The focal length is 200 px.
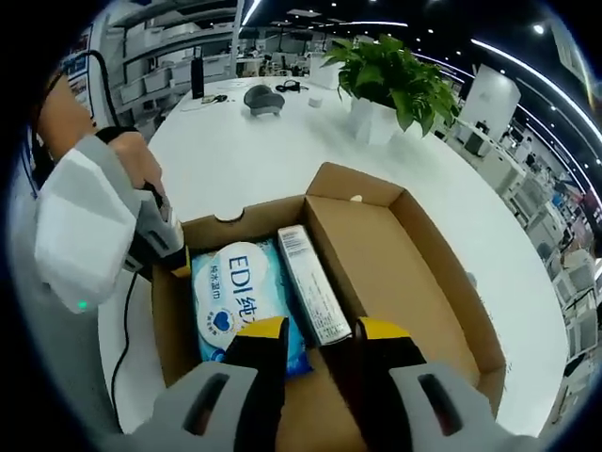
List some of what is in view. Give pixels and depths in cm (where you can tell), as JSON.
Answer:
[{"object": "black cable", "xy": [127, 343]}, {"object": "potted plant", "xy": [390, 80], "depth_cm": 33.4}, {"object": "slim white carton", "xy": [310, 282], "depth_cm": 16.2}, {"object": "white round table", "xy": [245, 151], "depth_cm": 38.9}]

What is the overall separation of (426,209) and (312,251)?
1.004 feet

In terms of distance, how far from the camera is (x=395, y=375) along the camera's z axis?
0.174ft

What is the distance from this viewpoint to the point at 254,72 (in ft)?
11.924

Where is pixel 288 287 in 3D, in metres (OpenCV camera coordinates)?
(-0.026, 0.053, 0.178)

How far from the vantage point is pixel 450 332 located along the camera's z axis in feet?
0.523

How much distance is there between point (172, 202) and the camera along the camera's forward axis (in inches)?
10.64

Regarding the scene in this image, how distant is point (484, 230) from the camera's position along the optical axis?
1.237ft

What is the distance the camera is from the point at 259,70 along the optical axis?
3.736m

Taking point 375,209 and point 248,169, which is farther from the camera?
point 248,169

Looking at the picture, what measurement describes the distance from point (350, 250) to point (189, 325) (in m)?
0.171

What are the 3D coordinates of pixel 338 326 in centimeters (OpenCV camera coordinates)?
(1.7, 7.5, 14.1)

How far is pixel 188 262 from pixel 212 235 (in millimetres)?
35

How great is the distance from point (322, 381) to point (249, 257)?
5.72 inches

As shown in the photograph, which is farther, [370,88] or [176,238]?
[370,88]

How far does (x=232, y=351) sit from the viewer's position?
67 mm

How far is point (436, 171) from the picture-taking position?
50.3cm
